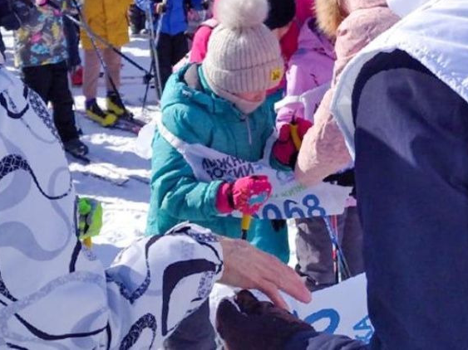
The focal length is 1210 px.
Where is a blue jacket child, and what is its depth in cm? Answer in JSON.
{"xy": [221, 128], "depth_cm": 253.7}
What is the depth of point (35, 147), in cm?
157.3
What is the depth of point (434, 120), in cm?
144.6
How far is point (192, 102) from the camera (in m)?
2.53
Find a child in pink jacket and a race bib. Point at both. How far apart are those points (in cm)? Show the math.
Child in pink jacket: at (323, 138), depth ≈ 239.8 cm
Race bib: at (281, 182), depth ≈ 259.0 cm
Gap in the image plane ≈ 14.3 cm
Depth gap = 259.0 - 239.8 = 19.2 cm
Total distance = √(gap in the image plane² + depth gap²) = √(14.3² + 19.2²) = 23.9 cm
